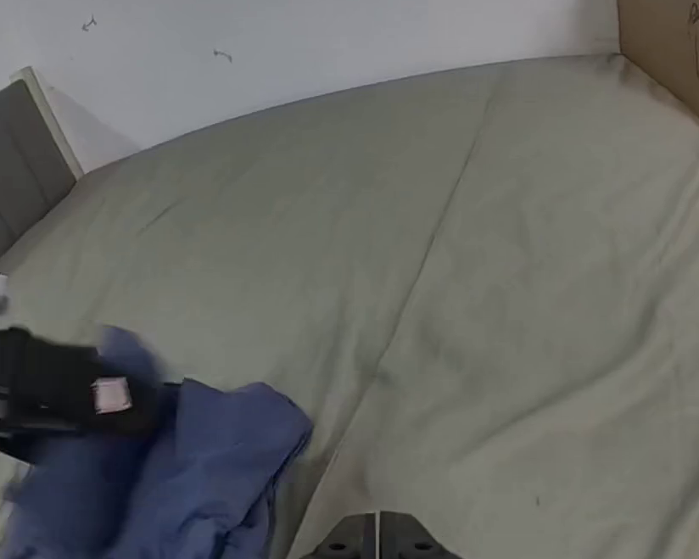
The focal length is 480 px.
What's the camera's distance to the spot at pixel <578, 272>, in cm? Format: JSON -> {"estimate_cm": 38.7}
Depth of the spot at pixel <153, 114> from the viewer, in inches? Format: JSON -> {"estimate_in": 47.9}
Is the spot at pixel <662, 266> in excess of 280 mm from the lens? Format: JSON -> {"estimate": true}
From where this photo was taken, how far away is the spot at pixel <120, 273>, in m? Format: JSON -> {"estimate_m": 0.638}
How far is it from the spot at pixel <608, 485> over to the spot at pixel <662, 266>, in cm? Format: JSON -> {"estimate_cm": 22.0}
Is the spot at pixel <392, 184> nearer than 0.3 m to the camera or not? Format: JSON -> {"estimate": false}
